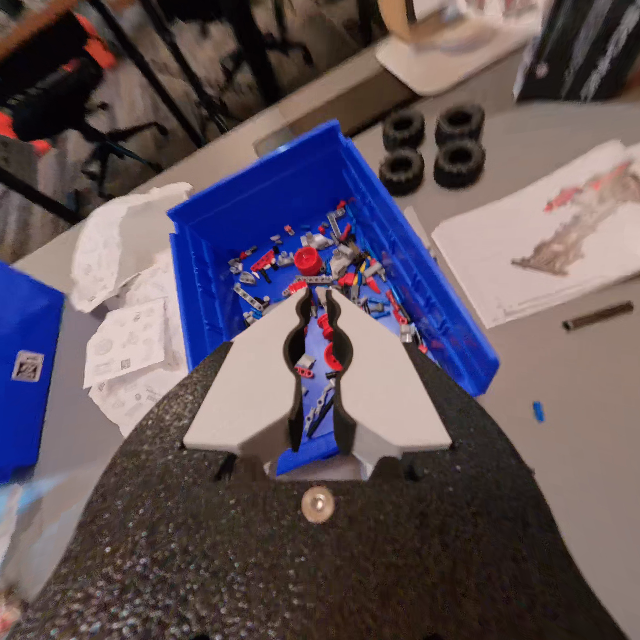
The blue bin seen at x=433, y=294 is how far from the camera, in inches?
8 in
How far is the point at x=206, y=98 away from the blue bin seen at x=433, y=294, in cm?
163 cm
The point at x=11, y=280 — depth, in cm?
39 cm
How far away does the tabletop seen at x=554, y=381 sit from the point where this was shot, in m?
0.24 m
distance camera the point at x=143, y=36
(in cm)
258 cm
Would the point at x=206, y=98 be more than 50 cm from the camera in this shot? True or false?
True
